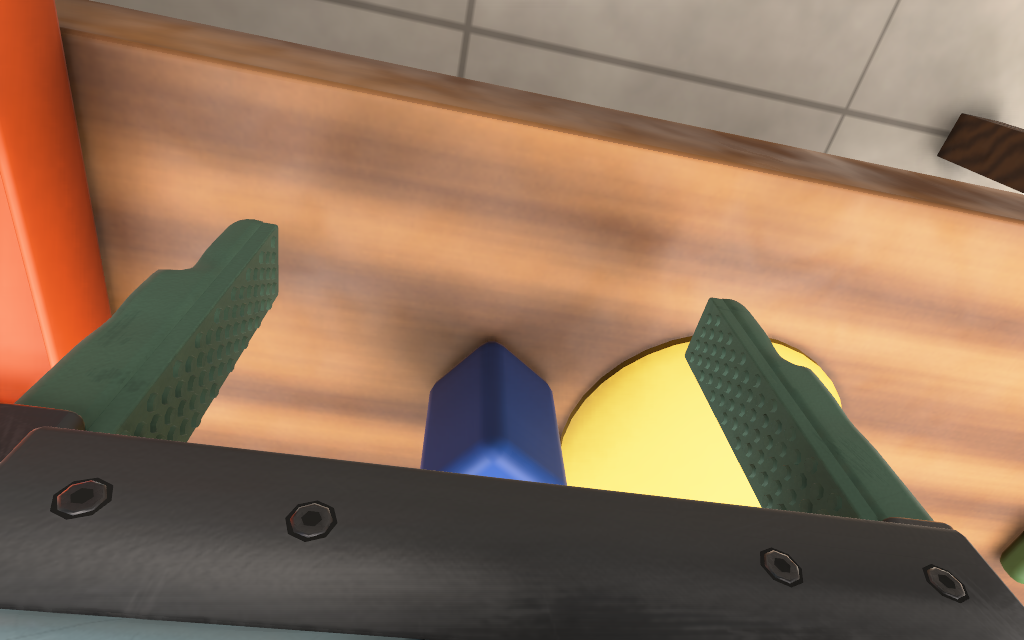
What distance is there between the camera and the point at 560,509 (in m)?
0.06

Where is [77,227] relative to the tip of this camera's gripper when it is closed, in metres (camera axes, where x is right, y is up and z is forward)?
(-0.116, 0.019, 0.007)

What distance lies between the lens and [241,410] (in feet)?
0.69

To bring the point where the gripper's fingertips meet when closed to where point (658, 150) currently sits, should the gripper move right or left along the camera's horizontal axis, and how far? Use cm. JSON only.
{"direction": "right", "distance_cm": 4.6}

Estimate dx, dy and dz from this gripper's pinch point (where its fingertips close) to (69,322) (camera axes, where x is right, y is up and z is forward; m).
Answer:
(-0.121, -0.007, 0.010)

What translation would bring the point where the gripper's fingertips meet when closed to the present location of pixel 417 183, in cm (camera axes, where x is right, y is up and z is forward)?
(-2.4, 3.3, 1.6)

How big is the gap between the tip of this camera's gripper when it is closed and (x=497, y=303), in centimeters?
3.8

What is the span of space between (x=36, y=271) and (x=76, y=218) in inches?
0.78

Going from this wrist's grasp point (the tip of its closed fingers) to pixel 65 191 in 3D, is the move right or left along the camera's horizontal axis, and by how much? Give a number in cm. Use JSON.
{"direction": "left", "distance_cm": 11.4}

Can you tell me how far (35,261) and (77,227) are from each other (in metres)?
0.02

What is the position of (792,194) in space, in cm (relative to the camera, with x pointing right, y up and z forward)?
(8.5, 3.8, 17.5)

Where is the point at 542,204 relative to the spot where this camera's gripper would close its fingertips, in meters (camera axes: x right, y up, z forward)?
(0.013, 0.028, 0.021)

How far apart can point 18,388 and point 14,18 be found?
127 mm

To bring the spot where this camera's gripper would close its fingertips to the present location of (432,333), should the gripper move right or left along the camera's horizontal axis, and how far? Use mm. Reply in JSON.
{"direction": "left", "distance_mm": 23}

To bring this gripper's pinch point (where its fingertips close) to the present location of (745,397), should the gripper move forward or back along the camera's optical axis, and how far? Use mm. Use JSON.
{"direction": "back", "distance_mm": 23}

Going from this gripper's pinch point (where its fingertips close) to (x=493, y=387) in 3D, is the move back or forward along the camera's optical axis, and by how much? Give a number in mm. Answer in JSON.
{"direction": "forward", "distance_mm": 20}

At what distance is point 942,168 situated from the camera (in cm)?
96.7

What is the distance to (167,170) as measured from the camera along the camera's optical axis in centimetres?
16.4

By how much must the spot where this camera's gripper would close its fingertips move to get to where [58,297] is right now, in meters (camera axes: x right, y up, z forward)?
(-0.119, 0.000, 0.004)

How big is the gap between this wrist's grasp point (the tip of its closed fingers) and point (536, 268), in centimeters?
3.5
